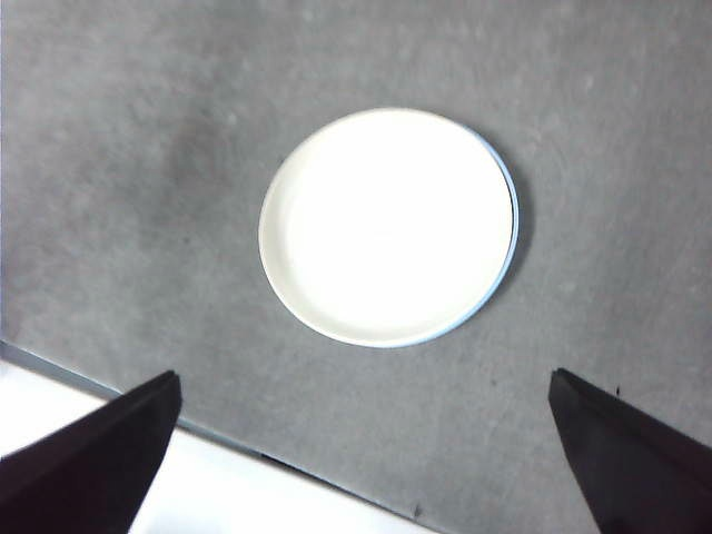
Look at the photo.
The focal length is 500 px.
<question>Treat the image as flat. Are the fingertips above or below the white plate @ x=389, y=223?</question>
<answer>In the image, the fingertips are below the white plate @ x=389, y=223.</answer>
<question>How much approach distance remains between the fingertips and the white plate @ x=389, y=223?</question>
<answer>12.1 inches or so.</answer>
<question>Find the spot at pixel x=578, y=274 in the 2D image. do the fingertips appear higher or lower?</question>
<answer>The fingertips are lower in the 2D image.</answer>
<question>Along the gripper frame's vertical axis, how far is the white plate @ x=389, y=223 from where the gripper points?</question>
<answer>Go 1.9 inches down.</answer>
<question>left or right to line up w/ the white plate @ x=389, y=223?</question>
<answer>Confirmed: right.</answer>
